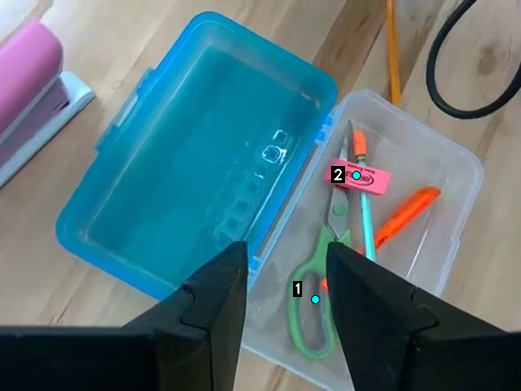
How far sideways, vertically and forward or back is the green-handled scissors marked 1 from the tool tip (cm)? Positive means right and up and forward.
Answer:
[3.4, -12.2, 14.9]
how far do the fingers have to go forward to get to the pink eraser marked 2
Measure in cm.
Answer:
18.8
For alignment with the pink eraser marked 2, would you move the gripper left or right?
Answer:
right
